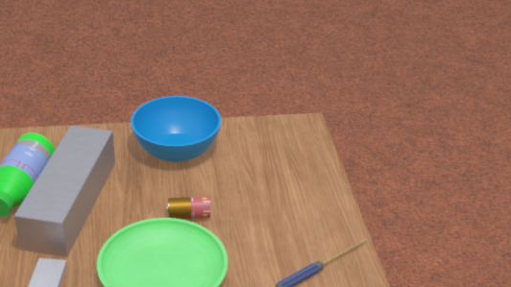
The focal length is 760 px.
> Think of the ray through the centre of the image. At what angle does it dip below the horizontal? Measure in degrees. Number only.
35
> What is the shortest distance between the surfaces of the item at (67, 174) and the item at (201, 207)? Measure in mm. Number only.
92
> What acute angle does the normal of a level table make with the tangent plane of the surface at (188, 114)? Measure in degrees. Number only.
27
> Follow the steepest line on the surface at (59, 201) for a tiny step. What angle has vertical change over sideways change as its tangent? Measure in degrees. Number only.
0
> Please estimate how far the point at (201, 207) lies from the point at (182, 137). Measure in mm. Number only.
172
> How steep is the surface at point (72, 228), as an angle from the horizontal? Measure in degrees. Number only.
90
